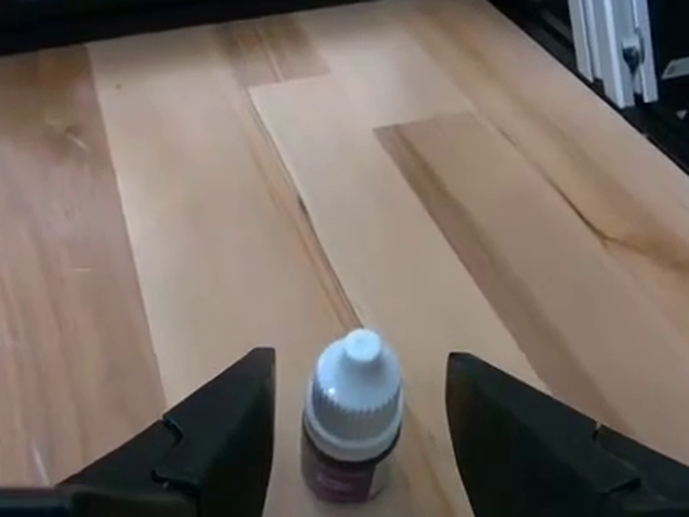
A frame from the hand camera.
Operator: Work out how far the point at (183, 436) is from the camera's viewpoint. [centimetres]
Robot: 6.8 centimetres
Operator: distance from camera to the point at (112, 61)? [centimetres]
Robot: 21.9 centimetres
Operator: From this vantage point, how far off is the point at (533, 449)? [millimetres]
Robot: 74 millimetres
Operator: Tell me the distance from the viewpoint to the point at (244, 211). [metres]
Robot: 0.170 metres
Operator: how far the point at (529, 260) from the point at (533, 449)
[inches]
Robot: 3.9 inches
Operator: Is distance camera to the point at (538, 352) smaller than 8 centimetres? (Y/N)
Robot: N
